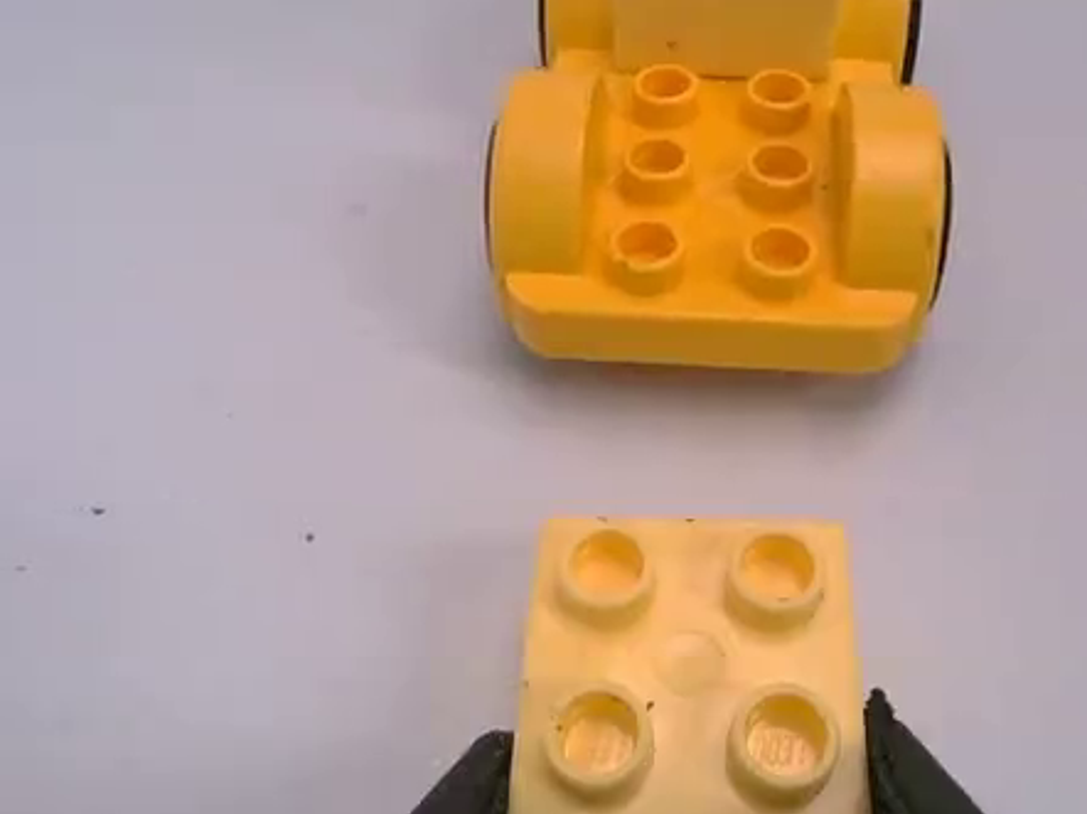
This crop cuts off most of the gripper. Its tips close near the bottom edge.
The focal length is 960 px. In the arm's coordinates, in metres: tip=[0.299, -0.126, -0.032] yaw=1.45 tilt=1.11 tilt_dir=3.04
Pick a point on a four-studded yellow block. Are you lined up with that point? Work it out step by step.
Four-studded yellow block: pixel (692, 655)
Spot straight below the gripper: (692, 778)
Gap right in the picture ≈ 0.001 m
Gap up in the picture ≈ 0.009 m
Picture right, in the arm's axes = (cos(yaw), sin(yaw)) = (cos(1.45), sin(1.45)) = (0.121, 0.993)
Picture up, in the arm's axes = (-sin(yaw), cos(yaw)) = (-0.993, 0.121)
Move = gap right · picture right + gap up · picture up = 0.001 · (0.121, 0.993) + 0.009 · (-0.993, 0.121) = (-0.009, 0.002) m
New position = tip + move = (0.299, -0.126) + (-0.009, 0.002) = (0.290, -0.124) m
Length of the move = √((-0.009)² + 0.002²) = 0.009 m
Lined up (within 0.02 m)? 0.009 < 0.02, so yes
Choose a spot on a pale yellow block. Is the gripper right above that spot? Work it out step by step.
Pale yellow block: pixel (729, 3)
Spot straight below the gripper: (692, 778)
Gap right in the picture ≈ 0.007 m
Gap up in the picture ≈ 0.099 m
Picture right, in the arm's axes = (cos(yaw), sin(yaw)) = (cos(1.45), sin(1.45)) = (0.121, 0.993)
Picture up, in the arm's axes = (-sin(yaw), cos(yaw)) = (-0.993, 0.121)
Move = gap right · picture right + gap up · picture up = 0.007 · (0.121, 0.993) + 0.099 · (-0.993, 0.121) = (-0.097, 0.019) m
New position = tip + move = (0.299, -0.126) + (-0.097, 0.019) = (0.202, -0.107) m
Length of the move = √((-0.097)² + 0.019²) = 0.099 m
Lined up (within 0.02 m)? 0.099 ≥ 0.02, so no
